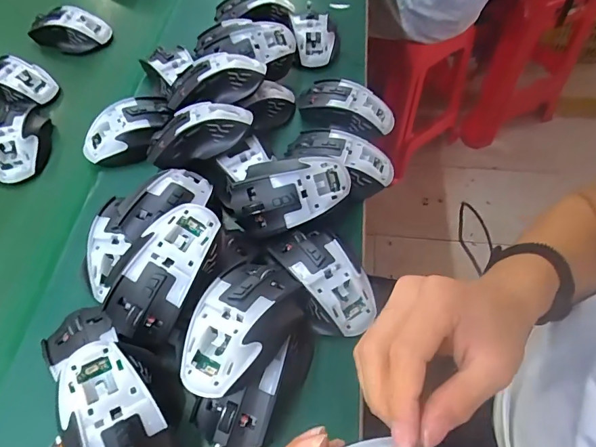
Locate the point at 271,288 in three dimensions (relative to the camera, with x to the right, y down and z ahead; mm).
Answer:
(-21, 52, 337)

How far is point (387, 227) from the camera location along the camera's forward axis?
1310 mm

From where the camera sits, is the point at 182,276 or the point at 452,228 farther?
the point at 452,228

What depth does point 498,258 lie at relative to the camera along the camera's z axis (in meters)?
0.358

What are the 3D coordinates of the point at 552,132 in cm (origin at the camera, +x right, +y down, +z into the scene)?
(95.7, -34.3, 158.0)

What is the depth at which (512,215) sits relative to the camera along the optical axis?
1.422 metres

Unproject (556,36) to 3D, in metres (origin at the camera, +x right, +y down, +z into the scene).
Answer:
(0.766, -0.553, 1.244)

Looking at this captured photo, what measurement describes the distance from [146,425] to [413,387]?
0.620ft

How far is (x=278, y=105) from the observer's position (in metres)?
0.506

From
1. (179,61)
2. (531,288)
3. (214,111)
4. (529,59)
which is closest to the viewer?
(531,288)

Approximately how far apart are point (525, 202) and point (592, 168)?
1.290ft

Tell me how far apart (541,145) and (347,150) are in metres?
1.430

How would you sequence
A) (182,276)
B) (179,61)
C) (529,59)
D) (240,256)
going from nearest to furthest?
(182,276) < (240,256) < (179,61) < (529,59)

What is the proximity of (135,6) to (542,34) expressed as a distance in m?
1.077

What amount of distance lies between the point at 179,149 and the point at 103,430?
0.859ft

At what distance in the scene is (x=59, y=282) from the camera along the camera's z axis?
0.406 metres

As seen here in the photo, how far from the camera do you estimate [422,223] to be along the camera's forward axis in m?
1.346

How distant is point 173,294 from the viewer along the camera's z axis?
1.061 ft

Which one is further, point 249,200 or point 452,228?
point 452,228

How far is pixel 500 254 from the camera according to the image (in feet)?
1.175

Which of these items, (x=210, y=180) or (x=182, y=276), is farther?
(x=210, y=180)

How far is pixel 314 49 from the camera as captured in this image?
0.582 m
